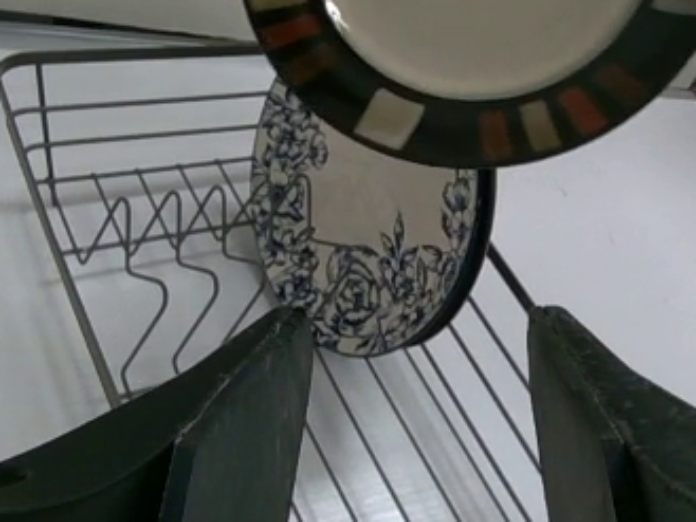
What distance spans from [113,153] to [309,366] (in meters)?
0.516

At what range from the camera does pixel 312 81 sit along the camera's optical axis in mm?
374

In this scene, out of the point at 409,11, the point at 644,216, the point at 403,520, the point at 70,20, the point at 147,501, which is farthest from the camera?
the point at 644,216

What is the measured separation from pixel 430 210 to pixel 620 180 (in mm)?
426

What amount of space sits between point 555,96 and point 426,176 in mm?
134

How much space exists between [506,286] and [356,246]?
0.189m

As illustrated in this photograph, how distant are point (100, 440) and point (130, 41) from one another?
682mm

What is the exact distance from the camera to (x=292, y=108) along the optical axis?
567mm

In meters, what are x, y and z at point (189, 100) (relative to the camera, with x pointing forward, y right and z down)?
(0.690, -0.127, -0.131)

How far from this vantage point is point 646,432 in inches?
3.29

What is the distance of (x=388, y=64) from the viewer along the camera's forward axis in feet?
1.226

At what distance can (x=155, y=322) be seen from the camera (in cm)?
54.3

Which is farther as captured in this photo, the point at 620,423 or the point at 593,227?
the point at 593,227

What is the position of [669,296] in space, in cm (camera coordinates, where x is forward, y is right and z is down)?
(71.9, 29.0, 3.3)

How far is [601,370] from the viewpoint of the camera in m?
0.104

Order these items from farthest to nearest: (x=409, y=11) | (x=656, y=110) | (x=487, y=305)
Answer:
1. (x=656, y=110)
2. (x=487, y=305)
3. (x=409, y=11)

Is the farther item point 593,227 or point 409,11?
point 593,227

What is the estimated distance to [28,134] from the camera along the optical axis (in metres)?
0.616

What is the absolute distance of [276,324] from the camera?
0.134 m

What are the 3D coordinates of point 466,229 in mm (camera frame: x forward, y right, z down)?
(441, 64, -17)

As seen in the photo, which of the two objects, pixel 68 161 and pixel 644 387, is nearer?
pixel 644 387

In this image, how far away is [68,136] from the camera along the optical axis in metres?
0.628

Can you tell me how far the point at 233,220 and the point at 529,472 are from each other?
0.275 metres
